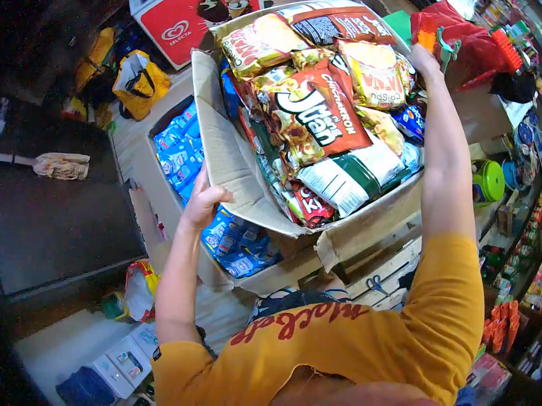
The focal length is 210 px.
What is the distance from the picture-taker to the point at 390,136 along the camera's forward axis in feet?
0.931

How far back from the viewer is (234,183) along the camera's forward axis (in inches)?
14.19

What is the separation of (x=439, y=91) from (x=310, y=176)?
26.7cm

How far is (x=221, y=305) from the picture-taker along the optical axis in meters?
1.216

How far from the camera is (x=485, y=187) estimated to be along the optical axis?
802 mm

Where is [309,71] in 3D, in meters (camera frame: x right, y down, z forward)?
(0.049, -0.187, 0.247)

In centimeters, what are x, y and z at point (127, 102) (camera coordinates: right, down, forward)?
(-113.8, -75.8, 118.0)

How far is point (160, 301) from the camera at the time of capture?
300 millimetres

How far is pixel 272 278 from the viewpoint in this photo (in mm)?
596

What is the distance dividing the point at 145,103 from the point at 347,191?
4.955 feet

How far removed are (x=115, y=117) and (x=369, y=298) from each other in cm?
228.0

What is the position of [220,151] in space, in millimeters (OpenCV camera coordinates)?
(-86, -86, 336)

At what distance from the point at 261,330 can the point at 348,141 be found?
1.000ft

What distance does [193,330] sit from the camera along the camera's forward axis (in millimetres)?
302

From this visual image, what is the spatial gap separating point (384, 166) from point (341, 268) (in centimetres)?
90.0

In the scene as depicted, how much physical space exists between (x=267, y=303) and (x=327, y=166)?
514mm

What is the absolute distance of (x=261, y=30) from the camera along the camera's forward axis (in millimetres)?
255

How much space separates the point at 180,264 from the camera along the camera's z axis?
1.012 ft
